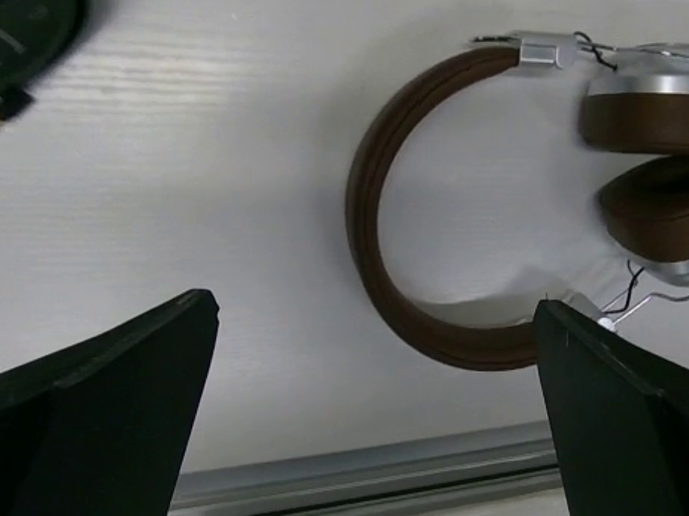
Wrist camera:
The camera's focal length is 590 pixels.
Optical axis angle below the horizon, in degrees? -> 73 degrees.
